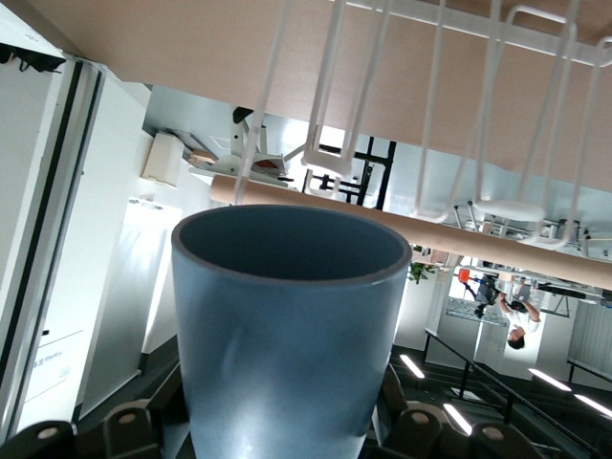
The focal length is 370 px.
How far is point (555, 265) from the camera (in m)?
0.189
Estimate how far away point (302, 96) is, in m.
0.471
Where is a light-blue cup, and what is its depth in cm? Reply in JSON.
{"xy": [290, 291], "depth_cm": 8.7}
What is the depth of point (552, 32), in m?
0.251
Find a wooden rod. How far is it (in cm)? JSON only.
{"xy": [451, 239], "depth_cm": 18.8}
